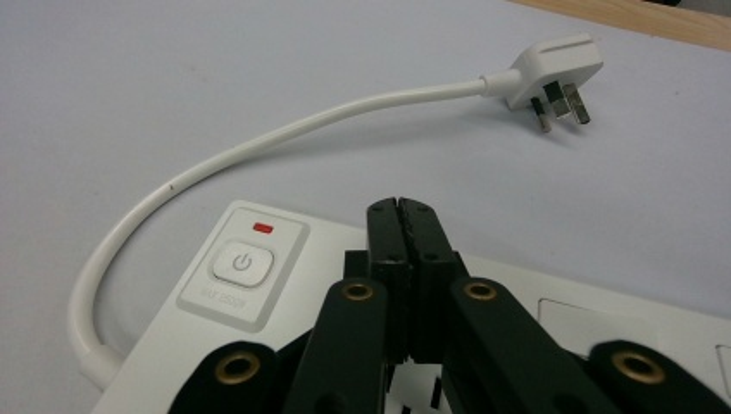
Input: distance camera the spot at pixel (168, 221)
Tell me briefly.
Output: About 0.157 metres from the camera.
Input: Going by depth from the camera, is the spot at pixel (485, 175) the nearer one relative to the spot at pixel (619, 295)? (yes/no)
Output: No
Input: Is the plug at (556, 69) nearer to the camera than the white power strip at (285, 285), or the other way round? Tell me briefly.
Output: The white power strip, by the look of it.
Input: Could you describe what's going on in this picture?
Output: A black gripper is positioned over a white power strip that lies on a pale surface. The strip has a button and a small red indicator, and its white cord curves around to a plug resting on the same surface.
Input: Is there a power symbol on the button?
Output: Yes, the button is marked with a power symbol.
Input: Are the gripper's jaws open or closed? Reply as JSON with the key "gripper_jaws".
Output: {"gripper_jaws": "closed"}
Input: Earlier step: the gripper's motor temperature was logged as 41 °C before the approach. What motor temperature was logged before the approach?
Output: The logged motor temperature was 41 °C.
